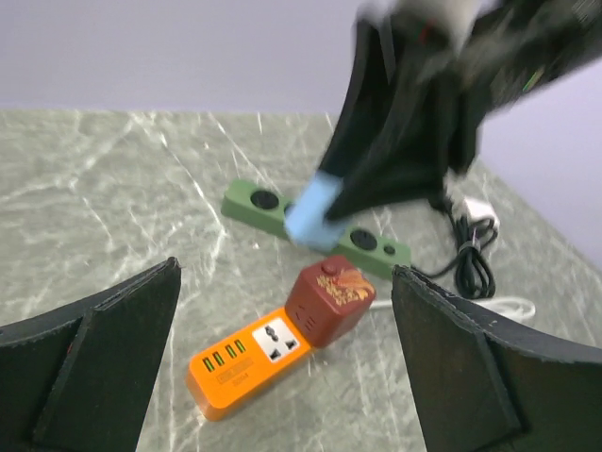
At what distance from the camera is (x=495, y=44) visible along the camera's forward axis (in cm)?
19.9

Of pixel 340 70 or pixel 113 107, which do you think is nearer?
pixel 113 107

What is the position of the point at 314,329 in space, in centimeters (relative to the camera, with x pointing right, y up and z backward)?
(1.2, -9.2, -32.7)

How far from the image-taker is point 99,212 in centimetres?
40.9

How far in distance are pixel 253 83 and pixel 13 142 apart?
352mm

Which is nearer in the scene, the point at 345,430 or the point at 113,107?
the point at 345,430

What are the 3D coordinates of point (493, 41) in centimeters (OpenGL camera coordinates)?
(10.4, 10.0, -19.9)

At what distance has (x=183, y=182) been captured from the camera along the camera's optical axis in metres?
0.48

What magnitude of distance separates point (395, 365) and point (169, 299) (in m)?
0.32

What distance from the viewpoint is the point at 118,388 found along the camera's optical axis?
99 millimetres

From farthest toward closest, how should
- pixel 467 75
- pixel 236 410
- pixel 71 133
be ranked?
pixel 71 133
pixel 236 410
pixel 467 75

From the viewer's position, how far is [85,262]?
1.190ft

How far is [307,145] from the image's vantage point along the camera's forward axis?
637 mm

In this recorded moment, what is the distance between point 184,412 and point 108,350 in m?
0.24

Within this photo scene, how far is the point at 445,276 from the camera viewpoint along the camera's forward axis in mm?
514

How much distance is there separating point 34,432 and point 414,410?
1.197ft

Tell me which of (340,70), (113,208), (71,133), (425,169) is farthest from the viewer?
(340,70)

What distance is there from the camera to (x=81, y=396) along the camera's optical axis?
0.08 meters

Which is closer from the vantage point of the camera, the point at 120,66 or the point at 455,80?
the point at 455,80

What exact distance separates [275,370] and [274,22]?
1.640ft

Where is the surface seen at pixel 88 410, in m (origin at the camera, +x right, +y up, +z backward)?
(-0.050, -0.043, -0.085)

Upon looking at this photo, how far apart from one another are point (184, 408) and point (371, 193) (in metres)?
0.23

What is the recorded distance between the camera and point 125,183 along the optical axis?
45.0 cm
